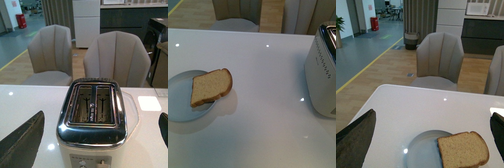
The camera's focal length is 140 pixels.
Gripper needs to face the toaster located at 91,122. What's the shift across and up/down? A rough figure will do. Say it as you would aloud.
zero centimetres to the left, fifteen centimetres down
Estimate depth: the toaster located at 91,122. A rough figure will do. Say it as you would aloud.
thirty centimetres
